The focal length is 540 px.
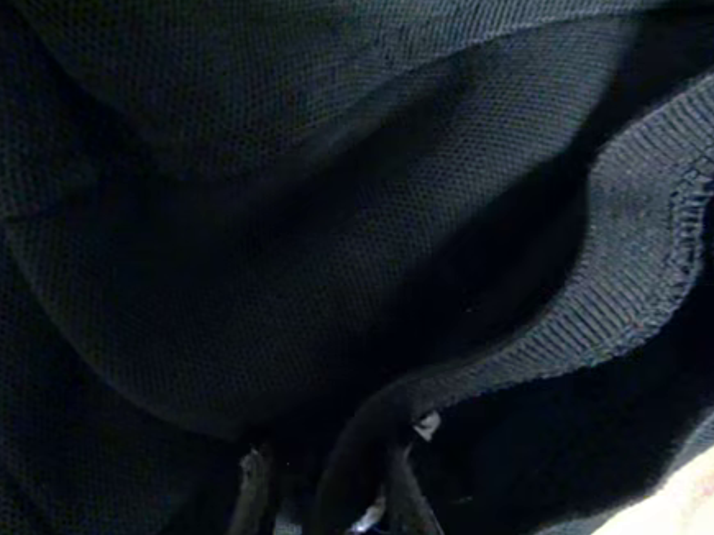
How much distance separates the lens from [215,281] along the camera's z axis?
9.3cm

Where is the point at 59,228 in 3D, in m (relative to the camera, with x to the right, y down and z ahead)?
(-0.047, -0.006, 0.081)

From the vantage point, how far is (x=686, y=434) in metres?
0.110

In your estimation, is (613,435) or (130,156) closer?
(130,156)

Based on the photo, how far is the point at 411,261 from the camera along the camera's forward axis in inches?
3.82

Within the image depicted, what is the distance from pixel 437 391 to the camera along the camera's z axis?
0.316 ft

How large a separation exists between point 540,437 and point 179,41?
0.100 metres

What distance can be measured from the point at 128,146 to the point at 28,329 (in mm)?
35

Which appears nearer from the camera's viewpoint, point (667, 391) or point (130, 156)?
point (130, 156)

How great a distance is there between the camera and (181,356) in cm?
9.1

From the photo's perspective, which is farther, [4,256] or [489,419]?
[489,419]

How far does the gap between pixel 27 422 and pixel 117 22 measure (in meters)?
0.067

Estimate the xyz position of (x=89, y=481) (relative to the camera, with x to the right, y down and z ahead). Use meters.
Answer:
(-0.049, 0.039, 0.094)

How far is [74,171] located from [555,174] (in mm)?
84

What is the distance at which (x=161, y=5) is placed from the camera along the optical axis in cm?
7.4

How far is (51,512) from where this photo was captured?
93 mm

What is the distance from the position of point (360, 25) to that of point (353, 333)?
52mm

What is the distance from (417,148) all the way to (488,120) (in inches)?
0.53

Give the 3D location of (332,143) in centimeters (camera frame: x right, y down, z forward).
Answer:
(-0.4, -2.2, 9.3)

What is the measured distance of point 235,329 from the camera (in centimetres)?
9.3

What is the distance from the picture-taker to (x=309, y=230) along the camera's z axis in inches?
3.71
